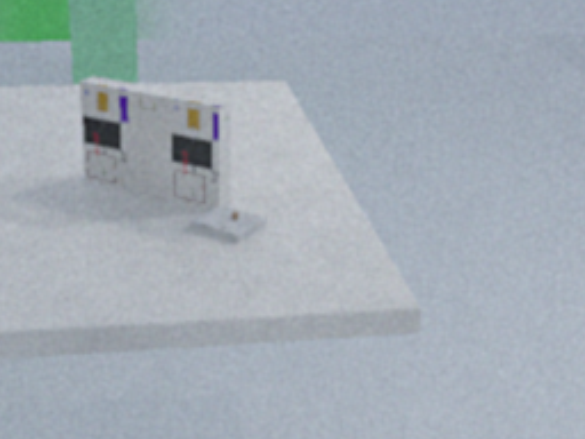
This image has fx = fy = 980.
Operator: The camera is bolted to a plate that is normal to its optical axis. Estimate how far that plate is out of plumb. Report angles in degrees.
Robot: 24
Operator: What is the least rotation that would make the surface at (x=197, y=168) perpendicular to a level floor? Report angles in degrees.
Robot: 0
